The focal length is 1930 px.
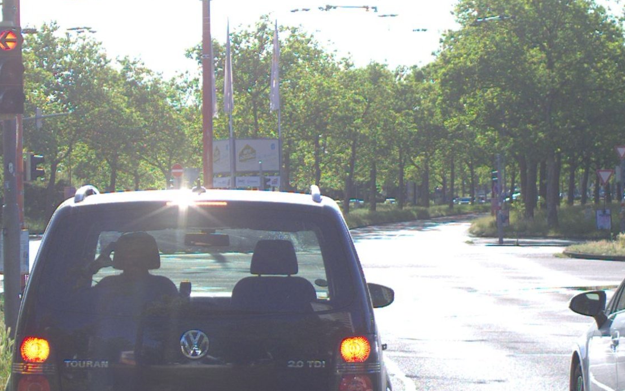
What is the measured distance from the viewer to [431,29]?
40.9 meters

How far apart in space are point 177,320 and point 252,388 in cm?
177

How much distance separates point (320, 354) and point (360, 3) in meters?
29.1

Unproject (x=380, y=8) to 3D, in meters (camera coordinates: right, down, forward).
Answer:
(1.28, -3.48, 36.37)

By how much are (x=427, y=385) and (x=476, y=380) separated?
0.89 metres

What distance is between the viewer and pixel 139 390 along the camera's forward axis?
7.71 meters

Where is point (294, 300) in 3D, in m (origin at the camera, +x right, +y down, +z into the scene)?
(-0.08, 0.43, 8.03)

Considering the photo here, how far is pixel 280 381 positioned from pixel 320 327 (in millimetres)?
282

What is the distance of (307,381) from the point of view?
7.99m

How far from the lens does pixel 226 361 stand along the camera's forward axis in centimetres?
795

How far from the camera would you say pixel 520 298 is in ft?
117

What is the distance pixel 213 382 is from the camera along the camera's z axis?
8.00 meters

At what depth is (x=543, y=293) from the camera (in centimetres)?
3724

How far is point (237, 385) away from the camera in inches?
318

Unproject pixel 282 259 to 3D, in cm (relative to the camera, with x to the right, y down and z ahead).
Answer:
(-13, 27, 823)

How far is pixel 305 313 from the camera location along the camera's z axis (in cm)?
808
